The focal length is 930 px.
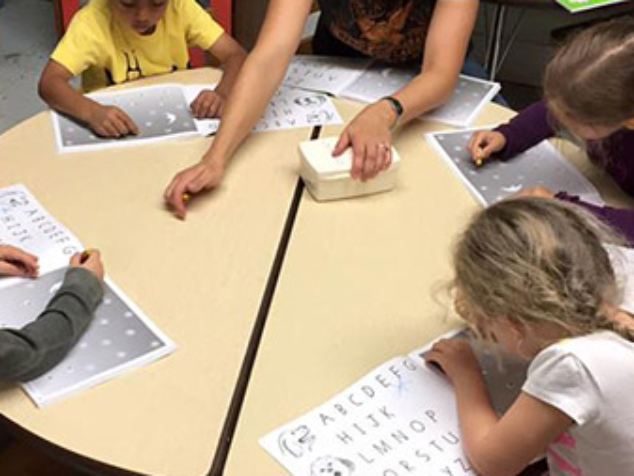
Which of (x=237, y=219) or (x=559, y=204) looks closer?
(x=559, y=204)

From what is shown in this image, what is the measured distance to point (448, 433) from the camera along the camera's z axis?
1.20 meters

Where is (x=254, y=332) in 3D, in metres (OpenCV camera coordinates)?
(-0.09, 0.13, 1.31)

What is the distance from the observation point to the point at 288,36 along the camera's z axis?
1867 mm

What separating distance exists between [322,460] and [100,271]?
45 cm

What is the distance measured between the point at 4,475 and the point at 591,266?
89 cm

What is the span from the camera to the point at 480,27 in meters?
3.34

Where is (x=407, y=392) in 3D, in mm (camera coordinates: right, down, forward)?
(117, 202, 1245)

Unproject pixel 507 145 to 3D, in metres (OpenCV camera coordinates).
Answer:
(0.35, -0.17, 1.73)

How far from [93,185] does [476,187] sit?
0.67 meters

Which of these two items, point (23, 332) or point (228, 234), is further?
point (228, 234)

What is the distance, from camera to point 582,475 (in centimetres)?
121

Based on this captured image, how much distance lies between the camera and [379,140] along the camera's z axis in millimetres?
1593

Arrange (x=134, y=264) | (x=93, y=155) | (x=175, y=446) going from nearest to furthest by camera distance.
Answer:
(x=175, y=446), (x=134, y=264), (x=93, y=155)

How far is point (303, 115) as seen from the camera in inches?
72.5

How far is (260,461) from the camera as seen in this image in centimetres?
112

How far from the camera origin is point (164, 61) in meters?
2.14

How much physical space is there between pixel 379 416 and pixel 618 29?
2.60 feet

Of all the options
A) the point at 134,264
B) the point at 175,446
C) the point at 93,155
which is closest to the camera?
the point at 175,446

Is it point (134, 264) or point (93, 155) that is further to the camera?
point (93, 155)

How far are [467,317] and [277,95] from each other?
84 centimetres

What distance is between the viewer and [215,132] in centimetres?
175

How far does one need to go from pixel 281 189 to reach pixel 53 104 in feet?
1.74
